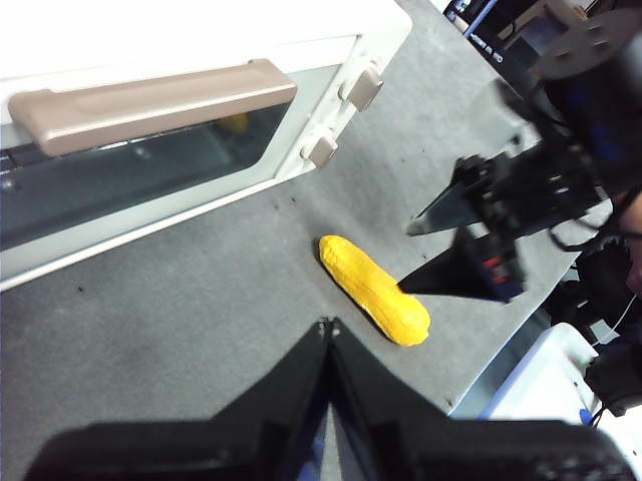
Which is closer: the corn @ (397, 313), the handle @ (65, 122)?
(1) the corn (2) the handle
2
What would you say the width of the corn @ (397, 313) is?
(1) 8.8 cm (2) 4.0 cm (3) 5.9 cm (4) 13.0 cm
2
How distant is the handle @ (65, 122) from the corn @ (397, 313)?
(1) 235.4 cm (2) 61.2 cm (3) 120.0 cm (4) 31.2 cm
4
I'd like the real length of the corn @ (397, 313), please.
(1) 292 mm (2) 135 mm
2
